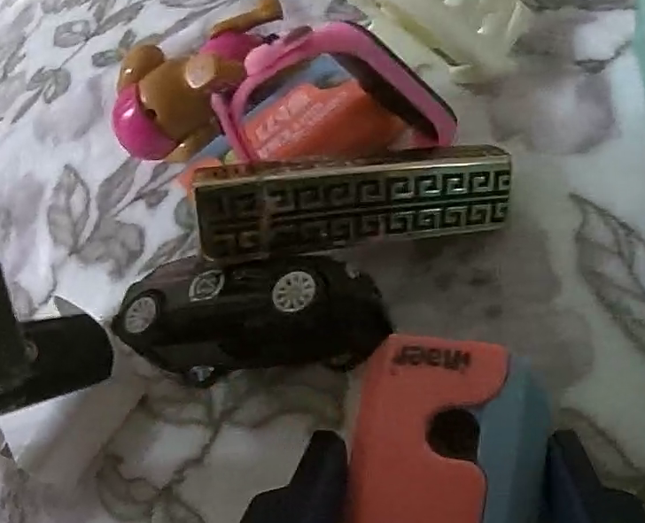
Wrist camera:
Is the spot at pixel (558, 366) located more distant from the camera compared to the spot at pixel (92, 103)? Answer in JSON. -> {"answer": false}
What's the depth to the spot at pixel (457, 353) (inches)? A rough figure will do. Answer in JSON. -> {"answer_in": 4}
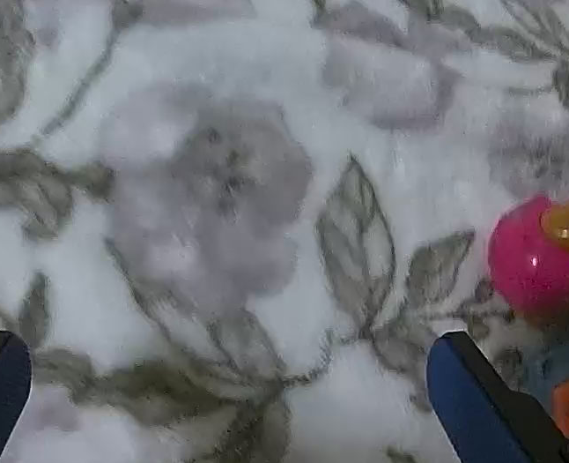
Is the spot at pixel (95, 400) located more distant from the camera compared to the spot at pixel (501, 13)? Answer in JSON. -> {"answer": false}
What's the depth to the spot at pixel (253, 426) (inches)? A rough figure will do. Answer in JSON. -> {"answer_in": 6}
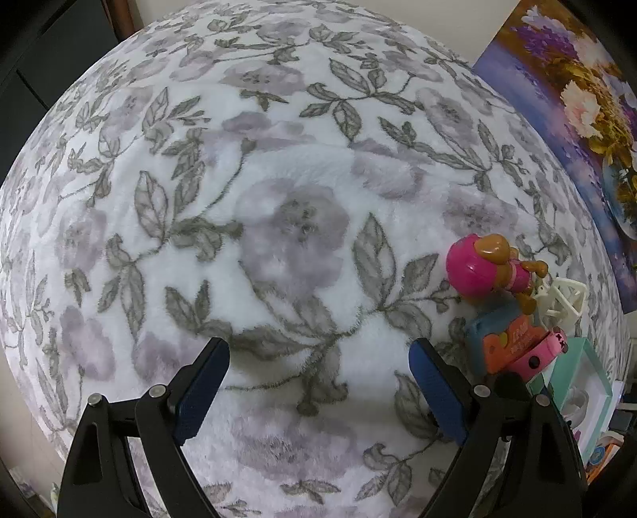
Is the spot at pixel (258, 304) located more distant from the camera compared to the spot at pixel (462, 87)? Answer in JSON. -> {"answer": false}
What's the depth to the spot at pixel (377, 185) (inches)? A rough figure will do. Answer in JSON. -> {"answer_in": 5}
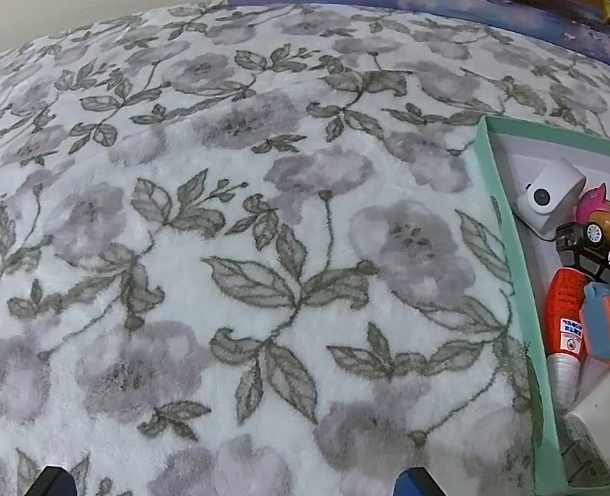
Is the spot at pixel (414, 409) located more distant from the camera compared to the spot at pixel (366, 31)? Answer in JSON. -> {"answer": false}
What's the depth to the spot at pixel (351, 20) (inches)? A rough figure will do. Answer in JSON. -> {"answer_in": 16}
